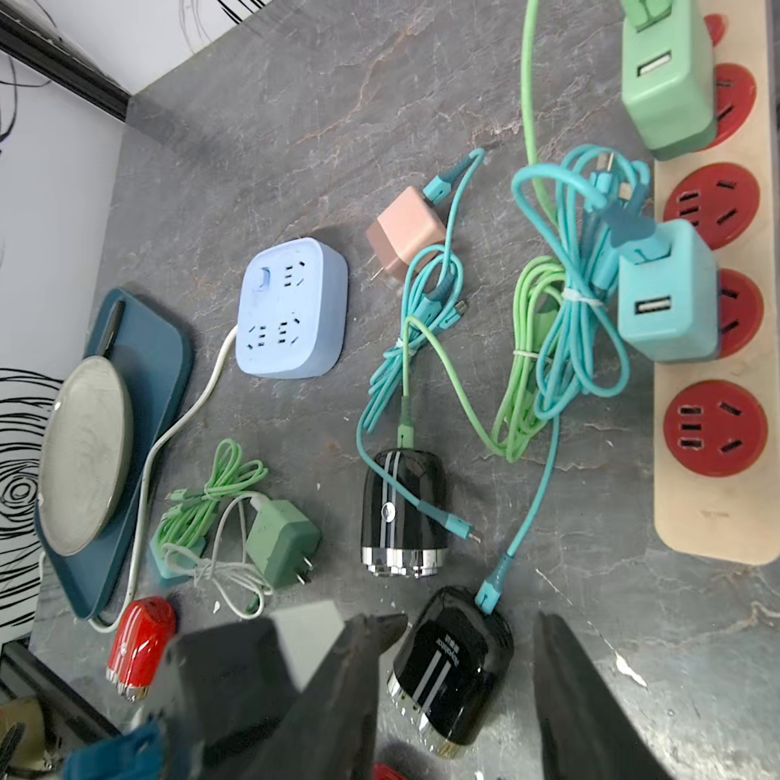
please estimate depth for the green adapter at (283, 537)
[1] 17.7 inches
[2] 12.0 inches
[3] 5.5 inches
[4] 8.1 inches
Answer: 2
In this image, is the green adapter at (283, 537) narrower than 4 inches?
[1] No
[2] Yes
Answer: 2
For the log: distance between the green adapter at (283, 537) and the beige power strip at (725, 518)?
[1] 6.7 inches
[2] 25.9 inches
[3] 10.5 inches
[4] 16.5 inches
Answer: 3
